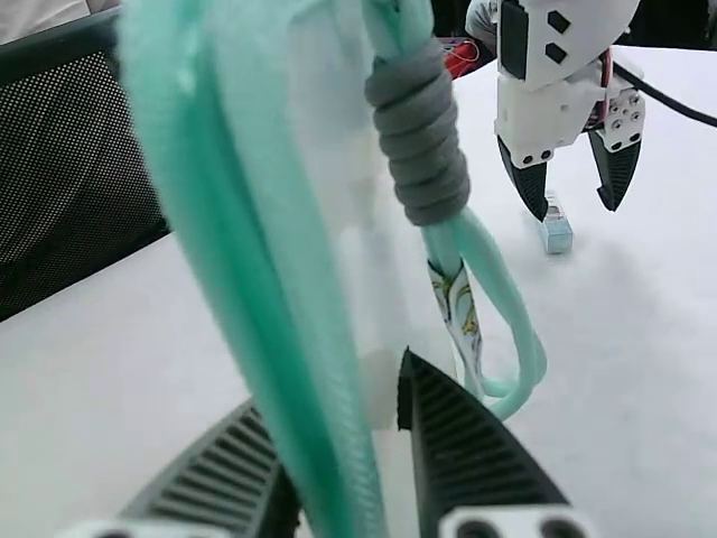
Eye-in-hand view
From the camera's viewpoint, the farther of point (x=30, y=218) and point (x=123, y=433) is point (x=30, y=218).
Point (x=89, y=513) sits 260 mm from the camera.
The range from the camera to point (x=450, y=497) is 82 mm.
